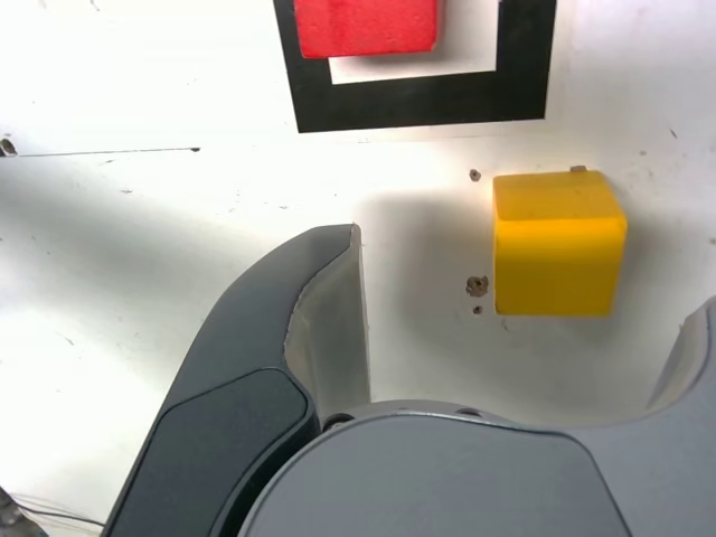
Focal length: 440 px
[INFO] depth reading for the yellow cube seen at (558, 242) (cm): 14.3
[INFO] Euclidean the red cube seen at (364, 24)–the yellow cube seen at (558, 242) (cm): 9.0
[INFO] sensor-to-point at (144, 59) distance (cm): 18.4
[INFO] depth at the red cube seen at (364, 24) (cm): 12.0
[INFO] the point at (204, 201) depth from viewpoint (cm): 21.8
